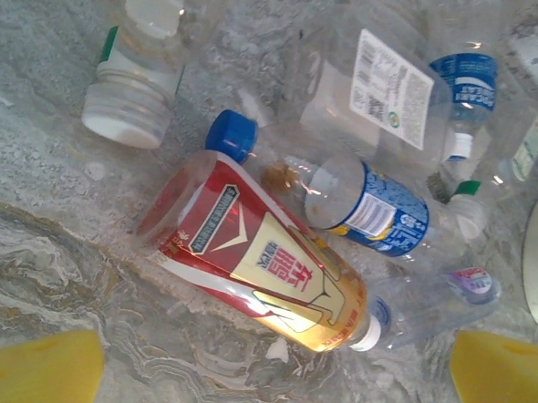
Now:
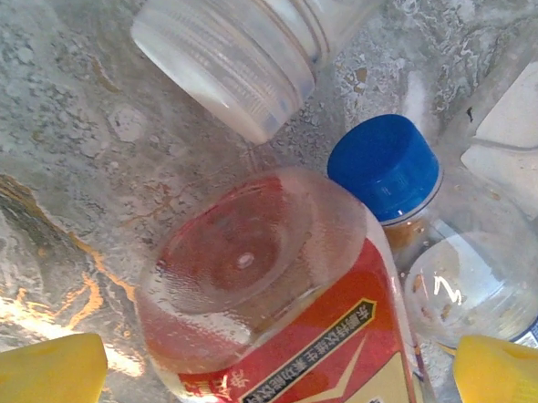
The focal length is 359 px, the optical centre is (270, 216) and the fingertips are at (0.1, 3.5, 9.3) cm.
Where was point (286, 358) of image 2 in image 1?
[202, 221]
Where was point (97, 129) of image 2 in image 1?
[80, 179]
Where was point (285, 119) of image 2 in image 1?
[166, 131]
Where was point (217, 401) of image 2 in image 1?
[179, 251]
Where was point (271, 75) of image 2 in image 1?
[147, 113]
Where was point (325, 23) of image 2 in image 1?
[162, 85]
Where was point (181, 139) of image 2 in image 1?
[126, 170]
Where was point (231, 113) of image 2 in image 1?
[135, 134]
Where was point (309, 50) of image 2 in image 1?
[160, 99]
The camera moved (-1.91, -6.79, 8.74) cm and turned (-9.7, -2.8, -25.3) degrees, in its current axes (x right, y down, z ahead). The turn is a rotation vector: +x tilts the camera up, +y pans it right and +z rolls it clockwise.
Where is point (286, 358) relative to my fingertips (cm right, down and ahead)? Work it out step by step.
Same point in image 1: (202, 221)
Lens distortion: small
Corrected for the turn = (202, 221) rotated by (9.7, 2.8, 25.3) degrees = (236, 136)
Disparity in y = 136 − 358 = -222 px
Pixels from centre = 136 − 216 = -80 px
Depth = (focal length × move down − pixels from centre × move ahead) / disparity = (359 × (-6.79) − (-80) × 8.74) / (-222) = (-2437.61 − (-699.2)) / (-222) = -1738.41 / (-222) = 7.8 cm
Right of the camera = (x − centre x) × depth / focal length = (286 − 270) × 7.8 / 359 = 0.3 cm
Down from the camera = (y − centre y) × depth / focal length = (358 − 216) × 7.8 / 359 = 3.1 cm
Offset = (right, down, depth) − fingertips = (0.3, 3.1, 7.8) − (0.1, 3.5, 9.3) = (0.2, -0.4, -1.5) cm
Would closing now pinch that exact spot? yes
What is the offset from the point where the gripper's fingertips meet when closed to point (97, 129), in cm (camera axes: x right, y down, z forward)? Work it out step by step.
Same point in image 1: (80, 179)
Lens distortion: small
Corrected for the turn = (80, 179) rotated by (9.7, 2.8, 25.3) degrees = (140, 42)
Disparity in y = 42 − 129 = -87 px
Pixels from centre = 42 − 216 = -174 px
Depth = (focal length × move down − pixels from centre × move ahead) / disparity = (359 × (-6.79) − (-174) × 8.74) / (-87) = (-2437.61 − (-1520.76)) / (-87) = -916.85 / (-87) = 10.5 cm
Right of the camera = (x − centre x) × depth / focal length = (97 − 270) × 10.5 / 359 = -5.1 cm
Down from the camera = (y − centre y) × depth / focal length = (129 − 216) × 10.5 / 359 = -2.5 cm
Offset = (right, down, depth) − fingertips = (-5.1, -2.5, 10.5) − (0.1, 3.5, 9.3) = (-5.2, -6.0, 1.2) cm
Would closing now pinch that exact spot? no
